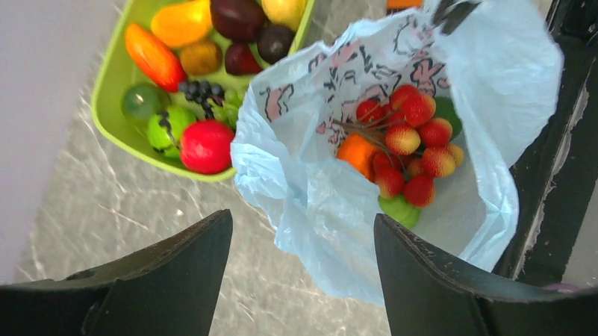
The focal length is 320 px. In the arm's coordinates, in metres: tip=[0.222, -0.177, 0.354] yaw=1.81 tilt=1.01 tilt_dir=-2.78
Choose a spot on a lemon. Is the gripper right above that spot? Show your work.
Lemon: pixel (282, 15)
Where the gripper would land: (354, 219)
Offset right in the image ≈ -0.099 m
Offset up in the image ≈ 0.292 m
Image right, in the arm's axes = (cos(yaw), sin(yaw)) = (cos(1.81), sin(1.81)) = (-0.237, 0.972)
Image up, in the arm's axes = (-sin(yaw), cos(yaw)) = (-0.972, -0.237)
Move = offset right · image right + offset up · image up = -0.099 · (-0.237, 0.972) + 0.292 · (-0.972, -0.237) = (-0.260, -0.165) m
Target = tip + move = (0.222, -0.177) + (-0.260, -0.165) = (-0.038, -0.342) m
Length of the move = √((-0.260)² + (-0.165)²) = 0.308 m
Lined up (within 0.02 m)? 0.308 ≥ 0.02, so no
